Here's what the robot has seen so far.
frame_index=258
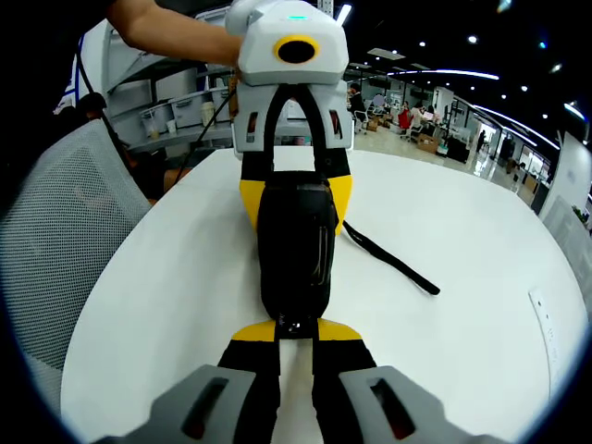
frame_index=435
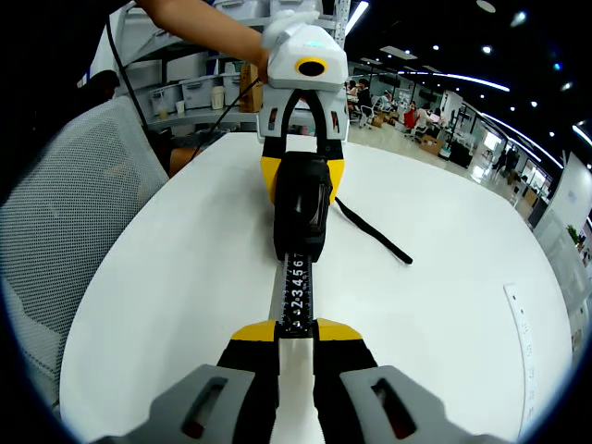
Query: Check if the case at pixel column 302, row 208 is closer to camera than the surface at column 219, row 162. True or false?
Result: True.
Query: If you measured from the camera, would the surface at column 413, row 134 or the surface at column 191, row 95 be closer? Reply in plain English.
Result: The surface at column 191, row 95 is closer to the camera.
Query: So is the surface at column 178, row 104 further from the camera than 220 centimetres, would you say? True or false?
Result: False.
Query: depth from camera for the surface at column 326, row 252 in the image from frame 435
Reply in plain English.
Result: That's 20.7 centimetres.
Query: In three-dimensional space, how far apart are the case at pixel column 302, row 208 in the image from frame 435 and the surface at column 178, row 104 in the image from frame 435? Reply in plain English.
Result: Close to 136.4 centimetres.
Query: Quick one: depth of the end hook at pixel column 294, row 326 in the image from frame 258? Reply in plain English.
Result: 10.7 centimetres from the camera.
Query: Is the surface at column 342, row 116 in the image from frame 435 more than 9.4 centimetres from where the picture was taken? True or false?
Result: True.
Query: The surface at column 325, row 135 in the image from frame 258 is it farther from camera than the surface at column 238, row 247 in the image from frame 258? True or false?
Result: False.
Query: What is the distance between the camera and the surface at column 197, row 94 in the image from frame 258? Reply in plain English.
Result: Somewhere near 84.8 centimetres.
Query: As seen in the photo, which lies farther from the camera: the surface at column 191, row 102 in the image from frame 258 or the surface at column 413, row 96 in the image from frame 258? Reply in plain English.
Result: Probably the surface at column 413, row 96 in the image from frame 258.
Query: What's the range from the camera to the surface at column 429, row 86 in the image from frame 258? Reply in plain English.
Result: 366.0 centimetres or so.
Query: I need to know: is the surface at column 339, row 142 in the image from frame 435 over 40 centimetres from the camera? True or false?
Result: False.
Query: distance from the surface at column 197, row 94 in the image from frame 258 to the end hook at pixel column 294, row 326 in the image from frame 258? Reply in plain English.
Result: Somewhere around 131.0 centimetres.
